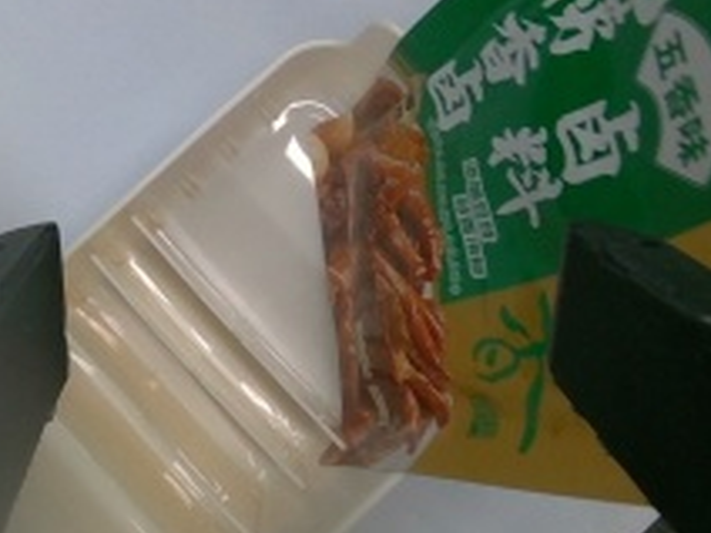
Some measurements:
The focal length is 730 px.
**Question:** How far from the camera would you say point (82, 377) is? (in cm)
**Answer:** 32.7 cm

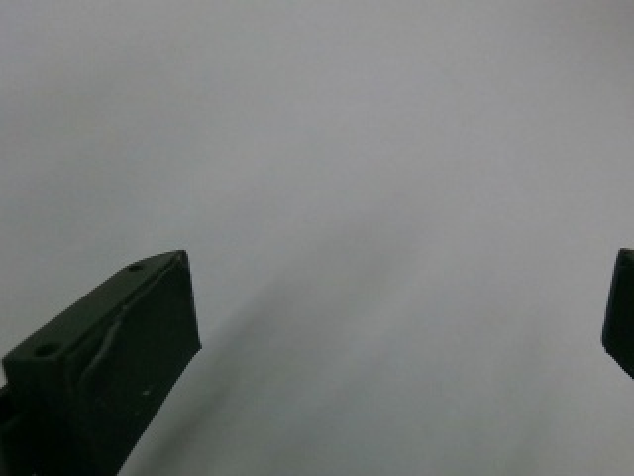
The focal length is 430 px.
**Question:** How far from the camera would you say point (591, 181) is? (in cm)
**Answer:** 18.9 cm

